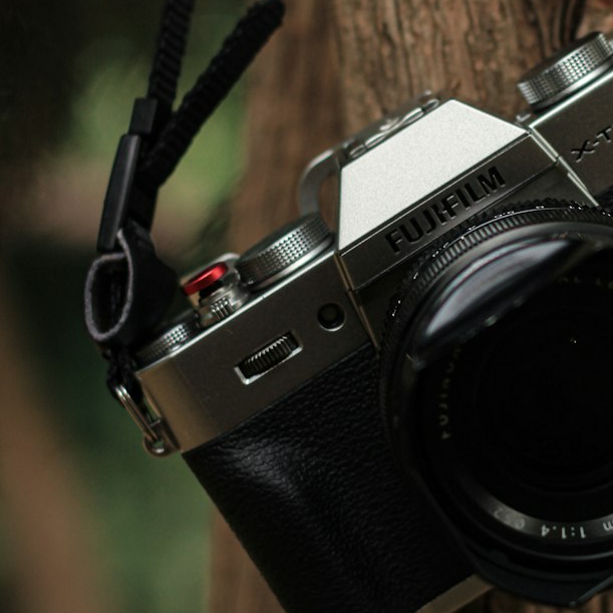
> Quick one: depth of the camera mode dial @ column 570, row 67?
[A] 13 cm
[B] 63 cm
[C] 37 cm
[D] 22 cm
[C] 37 cm
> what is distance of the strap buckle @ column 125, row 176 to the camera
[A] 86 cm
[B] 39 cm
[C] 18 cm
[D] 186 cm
[B] 39 cm
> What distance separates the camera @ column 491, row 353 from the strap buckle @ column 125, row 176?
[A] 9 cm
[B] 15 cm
[A] 9 cm
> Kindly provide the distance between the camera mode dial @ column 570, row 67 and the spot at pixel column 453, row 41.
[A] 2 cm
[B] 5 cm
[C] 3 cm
[C] 3 cm
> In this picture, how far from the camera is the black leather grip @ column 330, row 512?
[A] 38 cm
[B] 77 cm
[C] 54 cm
[A] 38 cm
